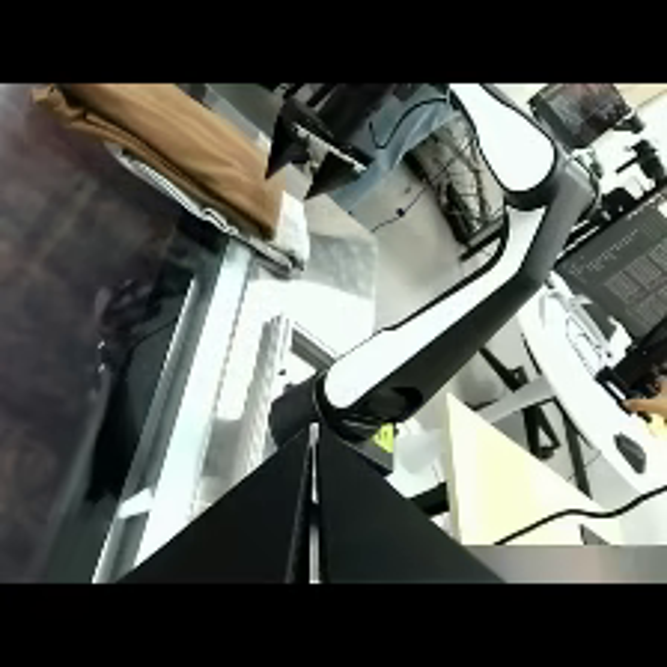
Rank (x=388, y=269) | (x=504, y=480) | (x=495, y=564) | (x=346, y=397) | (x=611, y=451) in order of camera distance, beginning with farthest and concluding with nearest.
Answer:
1. (x=388, y=269)
2. (x=611, y=451)
3. (x=504, y=480)
4. (x=346, y=397)
5. (x=495, y=564)

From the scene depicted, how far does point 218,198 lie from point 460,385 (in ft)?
6.68

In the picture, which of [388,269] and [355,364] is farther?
[388,269]

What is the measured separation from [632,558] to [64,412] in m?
0.46

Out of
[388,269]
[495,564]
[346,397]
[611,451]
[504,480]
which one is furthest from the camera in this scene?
[388,269]

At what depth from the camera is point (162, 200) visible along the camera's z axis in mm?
857

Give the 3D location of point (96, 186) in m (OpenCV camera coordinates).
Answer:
(-0.235, -0.175, 0.787)

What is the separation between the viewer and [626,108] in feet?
9.27

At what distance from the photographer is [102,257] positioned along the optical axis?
0.74 metres

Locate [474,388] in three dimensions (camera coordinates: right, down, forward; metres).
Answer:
(0.659, 0.176, 2.868)

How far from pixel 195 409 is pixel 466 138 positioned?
11.682 ft

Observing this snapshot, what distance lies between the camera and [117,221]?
2.574 feet

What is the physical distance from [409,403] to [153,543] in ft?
0.92

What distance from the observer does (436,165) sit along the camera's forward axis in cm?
376.4

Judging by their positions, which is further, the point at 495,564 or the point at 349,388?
the point at 349,388

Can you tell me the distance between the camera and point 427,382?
695 mm

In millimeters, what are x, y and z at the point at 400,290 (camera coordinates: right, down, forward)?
(355, -216, 2829)

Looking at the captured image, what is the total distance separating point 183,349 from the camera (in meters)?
0.77

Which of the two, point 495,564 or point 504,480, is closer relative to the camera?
point 495,564

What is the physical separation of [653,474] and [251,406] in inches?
47.80

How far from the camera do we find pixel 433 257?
3.22 meters

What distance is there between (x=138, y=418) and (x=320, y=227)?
529 mm

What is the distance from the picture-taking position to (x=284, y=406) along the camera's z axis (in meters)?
0.77
